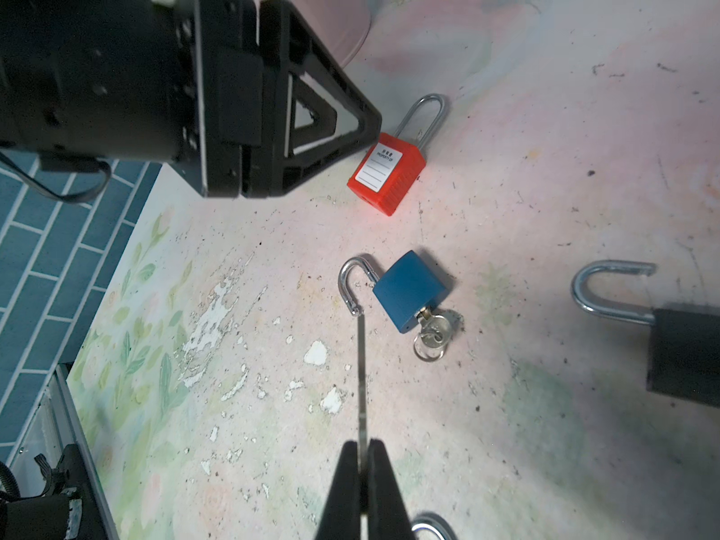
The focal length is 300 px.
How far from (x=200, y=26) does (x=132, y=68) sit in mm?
28

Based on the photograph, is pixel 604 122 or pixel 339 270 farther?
pixel 339 270

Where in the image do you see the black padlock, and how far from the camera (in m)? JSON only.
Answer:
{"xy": [706, 360], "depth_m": 0.111}

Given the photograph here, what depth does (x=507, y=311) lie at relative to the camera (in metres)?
0.165

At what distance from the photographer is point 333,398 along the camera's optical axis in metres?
0.208

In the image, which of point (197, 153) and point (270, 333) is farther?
point (270, 333)

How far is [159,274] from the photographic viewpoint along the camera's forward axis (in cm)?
41.9

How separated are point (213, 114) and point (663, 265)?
19.5cm

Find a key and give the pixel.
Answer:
[361, 374]

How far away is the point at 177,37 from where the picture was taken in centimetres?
11.3

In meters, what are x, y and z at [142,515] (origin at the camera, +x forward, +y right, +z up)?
(0.285, -0.211, -0.223)

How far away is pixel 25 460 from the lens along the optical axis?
1.598 feet

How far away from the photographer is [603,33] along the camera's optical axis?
0.184 meters

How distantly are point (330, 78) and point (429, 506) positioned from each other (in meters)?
0.205

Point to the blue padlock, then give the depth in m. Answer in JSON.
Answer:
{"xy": [409, 289], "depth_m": 0.186}

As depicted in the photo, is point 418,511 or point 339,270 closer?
point 418,511

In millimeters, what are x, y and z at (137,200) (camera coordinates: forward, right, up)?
(578, -418, 120)

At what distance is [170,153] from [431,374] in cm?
16.5

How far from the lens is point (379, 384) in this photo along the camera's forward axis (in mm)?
193

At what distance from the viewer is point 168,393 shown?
0.321 meters
